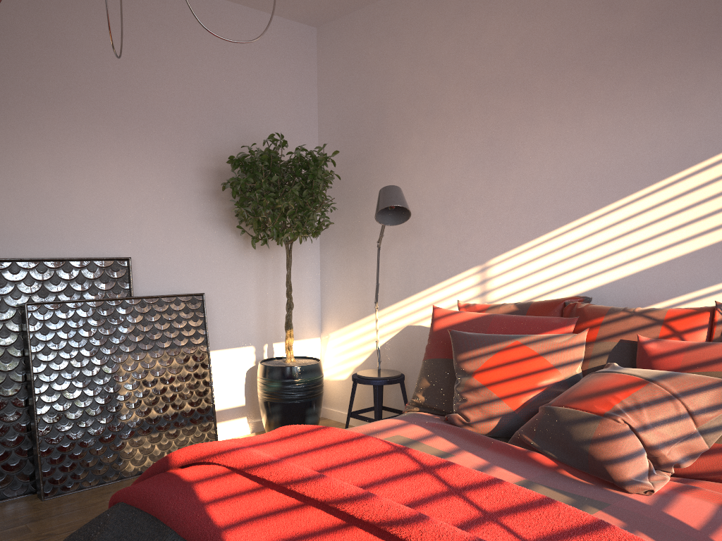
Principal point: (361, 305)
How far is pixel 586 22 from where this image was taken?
3.09m

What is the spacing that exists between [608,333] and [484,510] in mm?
1423

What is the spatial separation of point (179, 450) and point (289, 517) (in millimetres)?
674

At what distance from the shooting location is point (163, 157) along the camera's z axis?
385cm

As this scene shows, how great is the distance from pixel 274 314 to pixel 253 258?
438 mm

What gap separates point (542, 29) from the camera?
327cm

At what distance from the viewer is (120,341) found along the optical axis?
353 cm

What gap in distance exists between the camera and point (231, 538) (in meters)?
1.62

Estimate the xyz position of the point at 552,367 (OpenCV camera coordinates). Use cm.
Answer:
(80, 26, 261)

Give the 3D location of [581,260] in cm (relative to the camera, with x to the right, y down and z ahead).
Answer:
(113, -23, 319)

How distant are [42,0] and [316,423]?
2.89 m

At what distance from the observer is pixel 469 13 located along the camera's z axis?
3.60 m

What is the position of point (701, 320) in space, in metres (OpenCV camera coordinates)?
(1.40, 0.06, 2.56)

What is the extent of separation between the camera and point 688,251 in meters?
2.81

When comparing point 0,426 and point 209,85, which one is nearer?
point 0,426

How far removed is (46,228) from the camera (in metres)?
3.41

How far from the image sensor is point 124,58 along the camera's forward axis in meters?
3.65

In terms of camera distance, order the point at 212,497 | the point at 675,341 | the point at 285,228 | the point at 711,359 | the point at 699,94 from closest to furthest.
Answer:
the point at 212,497
the point at 711,359
the point at 675,341
the point at 699,94
the point at 285,228

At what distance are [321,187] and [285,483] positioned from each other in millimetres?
2590

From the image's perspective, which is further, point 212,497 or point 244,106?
point 244,106

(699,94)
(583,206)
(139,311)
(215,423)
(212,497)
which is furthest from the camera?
(215,423)

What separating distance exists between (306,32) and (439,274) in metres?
2.10

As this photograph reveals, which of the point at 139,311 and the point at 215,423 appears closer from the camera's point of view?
the point at 139,311
